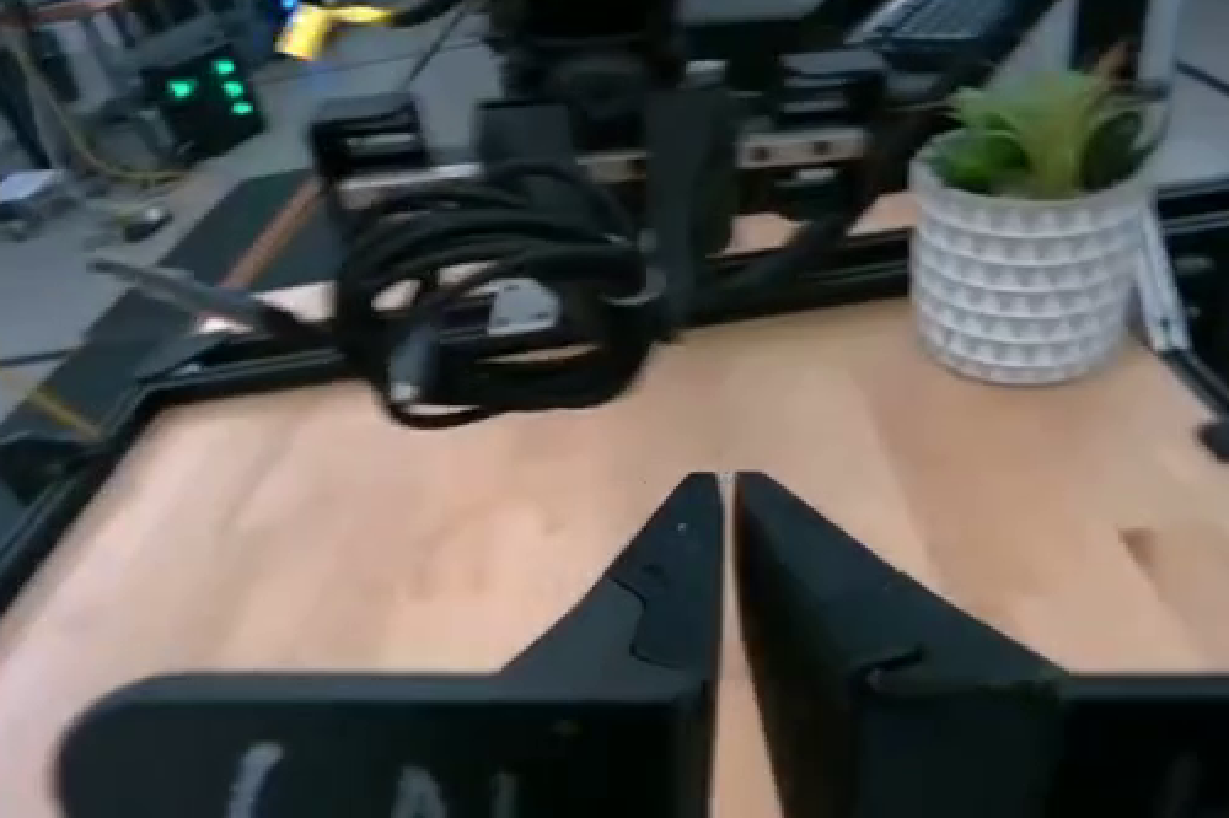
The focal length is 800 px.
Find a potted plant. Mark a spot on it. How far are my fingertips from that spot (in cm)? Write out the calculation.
Where the fingertips would meet: pixel (727, 523), depth: about 11.0 cm
Potted plant: pixel (1031, 187), depth: about 45.5 cm
Forward = object depth - fingertip depth = 45.5 - 11.0 = 34.5 cm
Right of the fingertips: about 20.7 cm
Down from the fingertips: about -13.2 cm
Distance = sqrt(forward^2 + right^2 + down^2) = sqrt(34.5^2 + 20.7^2 + (-13.2)^2) = 42.3 cm
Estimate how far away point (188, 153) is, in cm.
440.0
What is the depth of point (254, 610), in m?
0.457
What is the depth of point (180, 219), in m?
3.611
